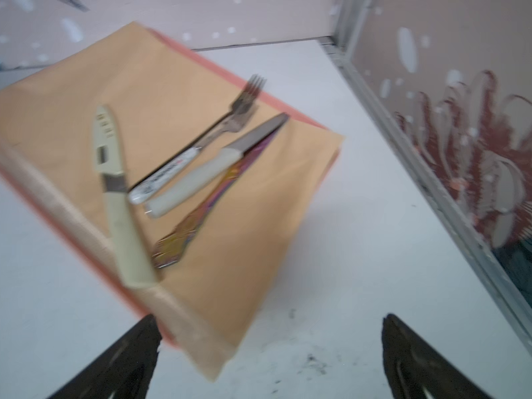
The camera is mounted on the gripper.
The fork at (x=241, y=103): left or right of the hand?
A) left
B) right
A)
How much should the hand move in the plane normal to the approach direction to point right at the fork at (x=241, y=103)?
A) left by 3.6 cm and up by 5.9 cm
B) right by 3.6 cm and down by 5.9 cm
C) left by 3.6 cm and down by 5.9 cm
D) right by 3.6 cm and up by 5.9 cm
A)
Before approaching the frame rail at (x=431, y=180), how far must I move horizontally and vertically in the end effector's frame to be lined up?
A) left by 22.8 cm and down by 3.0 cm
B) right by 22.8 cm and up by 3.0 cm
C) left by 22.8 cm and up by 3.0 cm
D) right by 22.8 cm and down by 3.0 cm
D)
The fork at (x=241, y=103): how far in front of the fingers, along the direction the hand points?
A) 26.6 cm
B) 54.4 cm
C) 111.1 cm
A)
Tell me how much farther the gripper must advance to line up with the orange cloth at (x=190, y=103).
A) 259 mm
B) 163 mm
A)
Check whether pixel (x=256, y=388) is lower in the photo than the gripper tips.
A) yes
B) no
A)
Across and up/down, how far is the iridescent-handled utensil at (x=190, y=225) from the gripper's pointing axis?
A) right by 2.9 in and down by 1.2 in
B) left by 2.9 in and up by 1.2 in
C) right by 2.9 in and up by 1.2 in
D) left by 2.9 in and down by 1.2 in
D)
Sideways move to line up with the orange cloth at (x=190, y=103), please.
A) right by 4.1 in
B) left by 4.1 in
B)
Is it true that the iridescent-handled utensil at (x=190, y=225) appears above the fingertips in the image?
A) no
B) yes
B)
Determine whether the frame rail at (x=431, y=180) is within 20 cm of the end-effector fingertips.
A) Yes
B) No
B)
